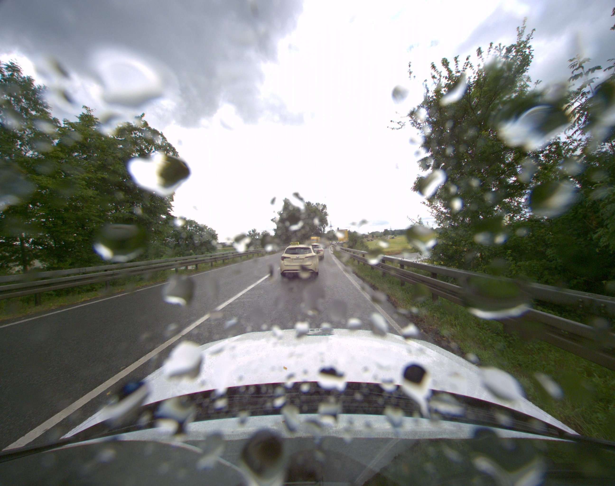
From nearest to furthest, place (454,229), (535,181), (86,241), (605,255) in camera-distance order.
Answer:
1. (605,255)
2. (535,181)
3. (454,229)
4. (86,241)

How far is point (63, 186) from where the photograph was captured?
8478 millimetres

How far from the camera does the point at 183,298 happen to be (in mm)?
6637

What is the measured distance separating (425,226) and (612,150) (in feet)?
17.5

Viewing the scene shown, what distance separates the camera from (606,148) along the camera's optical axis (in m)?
3.83

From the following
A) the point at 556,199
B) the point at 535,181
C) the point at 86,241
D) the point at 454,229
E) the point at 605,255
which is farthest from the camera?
the point at 86,241

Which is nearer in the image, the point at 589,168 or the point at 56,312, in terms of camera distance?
the point at 589,168

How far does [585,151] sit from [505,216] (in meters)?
2.62

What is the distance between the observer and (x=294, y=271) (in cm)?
978

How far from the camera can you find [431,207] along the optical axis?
8.59 metres

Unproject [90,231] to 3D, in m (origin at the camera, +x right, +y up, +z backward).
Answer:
(-10.38, 0.47, -10.80)

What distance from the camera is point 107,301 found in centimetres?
638

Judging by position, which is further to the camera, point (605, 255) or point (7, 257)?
point (7, 257)

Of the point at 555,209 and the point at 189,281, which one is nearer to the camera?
the point at 555,209

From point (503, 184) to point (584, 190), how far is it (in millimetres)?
4693

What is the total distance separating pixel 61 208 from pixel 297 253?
30.0 feet

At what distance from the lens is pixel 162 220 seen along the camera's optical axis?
537 inches

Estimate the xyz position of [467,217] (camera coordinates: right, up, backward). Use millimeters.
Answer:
(4633, 719, -6833)

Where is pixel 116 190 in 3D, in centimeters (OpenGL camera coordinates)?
(-1027, 263, -1210)

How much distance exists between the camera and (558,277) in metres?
5.01

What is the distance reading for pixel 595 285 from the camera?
4.65 m

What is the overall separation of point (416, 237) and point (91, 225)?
13432mm

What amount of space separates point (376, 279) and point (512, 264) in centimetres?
413
